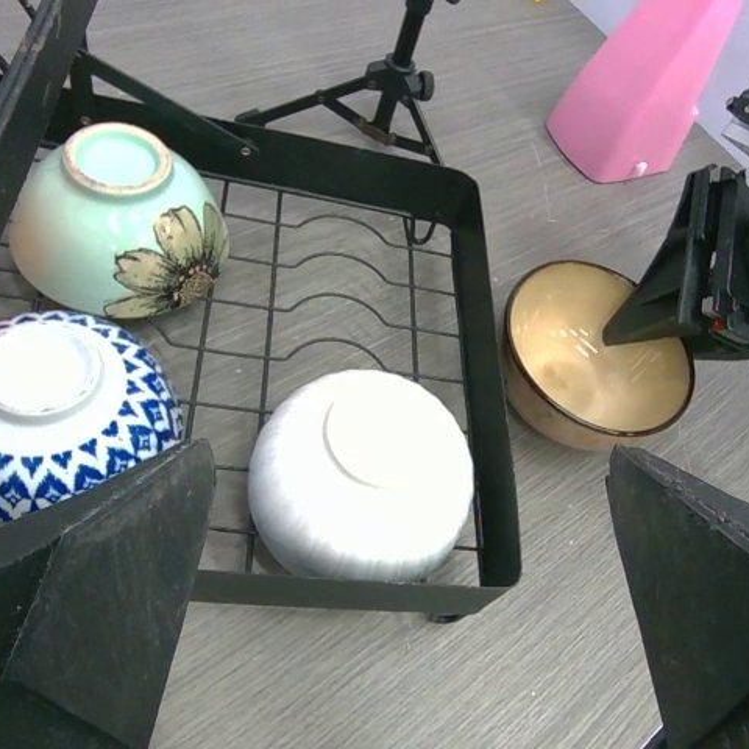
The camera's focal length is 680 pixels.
The side of the image the dish rack located at (336, 297) must move toward to reach the tan bowl located at (598, 394) is the right.
Looking at the gripper, you'd find the blue-patterned bowl located at (50, 412) off to the left in this shot.
To reach the blue-patterned bowl located at (50, 412), the white bowl located at (359, 479) would have to move horizontally in the image, toward the left.
For the dish rack located at (336, 297) versus the blue-patterned bowl located at (50, 412) in the camera frame, the vertical direction is up.
Against the blue-patterned bowl located at (50, 412), in depth from the camera, the tan bowl located at (598, 394) is farther.
Judged by distance to the camera, the dish rack located at (336, 297) versus the blue-patterned bowl located at (50, 412) is farther.
the white bowl located at (359, 479) is the destination; in depth from the camera, the tan bowl located at (598, 394) goes closer
